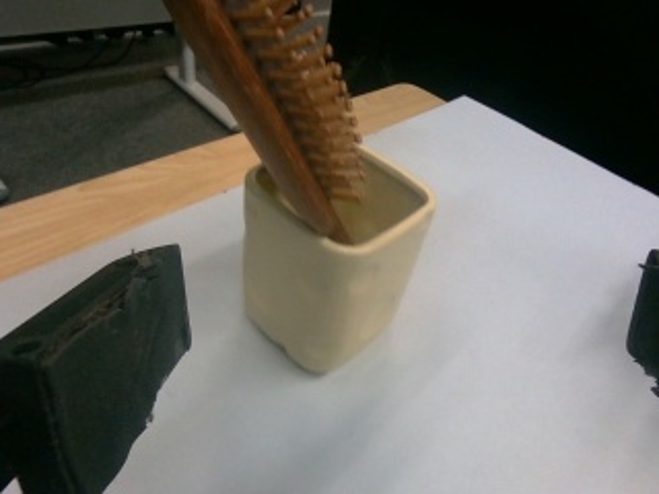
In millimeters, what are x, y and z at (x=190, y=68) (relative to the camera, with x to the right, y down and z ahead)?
(-504, -653, 1681)

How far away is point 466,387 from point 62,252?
0.303 metres

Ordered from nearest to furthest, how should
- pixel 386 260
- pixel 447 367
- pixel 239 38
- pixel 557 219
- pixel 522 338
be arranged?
pixel 239 38 < pixel 386 260 < pixel 447 367 < pixel 522 338 < pixel 557 219

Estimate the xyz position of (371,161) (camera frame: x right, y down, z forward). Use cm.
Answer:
(2.5, -5.0, 26.1)

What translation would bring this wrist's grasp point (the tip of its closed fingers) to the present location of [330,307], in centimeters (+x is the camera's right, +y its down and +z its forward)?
(-1.8, 2.3, 11.3)

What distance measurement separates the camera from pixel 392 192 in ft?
0.845

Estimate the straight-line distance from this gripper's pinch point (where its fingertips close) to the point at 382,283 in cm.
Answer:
12.2

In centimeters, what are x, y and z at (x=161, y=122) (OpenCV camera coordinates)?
(-56.7, -42.5, 157.3)

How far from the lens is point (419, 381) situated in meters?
0.282

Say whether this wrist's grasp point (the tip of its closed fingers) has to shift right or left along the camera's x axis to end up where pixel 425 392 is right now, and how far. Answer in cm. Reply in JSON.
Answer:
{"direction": "right", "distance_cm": 4.1}

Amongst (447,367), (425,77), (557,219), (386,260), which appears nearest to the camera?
(386,260)

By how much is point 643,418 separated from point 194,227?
0.348 metres

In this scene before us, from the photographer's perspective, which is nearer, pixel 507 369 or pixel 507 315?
pixel 507 369

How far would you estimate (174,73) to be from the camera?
1762 mm

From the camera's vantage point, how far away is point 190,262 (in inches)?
12.95

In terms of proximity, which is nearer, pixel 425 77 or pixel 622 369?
pixel 622 369

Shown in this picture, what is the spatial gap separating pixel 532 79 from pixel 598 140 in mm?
239

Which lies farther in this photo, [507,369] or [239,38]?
[507,369]

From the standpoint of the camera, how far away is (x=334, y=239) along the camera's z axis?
20.5 cm

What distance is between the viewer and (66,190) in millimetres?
393

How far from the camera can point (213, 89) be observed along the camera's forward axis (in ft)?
5.835

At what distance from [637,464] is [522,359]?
90mm

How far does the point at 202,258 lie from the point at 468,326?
0.200 meters

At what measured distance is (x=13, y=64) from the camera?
1.708 meters

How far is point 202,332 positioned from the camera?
0.945 ft

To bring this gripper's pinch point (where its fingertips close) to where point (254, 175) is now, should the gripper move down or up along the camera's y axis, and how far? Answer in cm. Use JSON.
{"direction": "up", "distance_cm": 4.3}

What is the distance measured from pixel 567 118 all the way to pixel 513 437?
110.4 centimetres
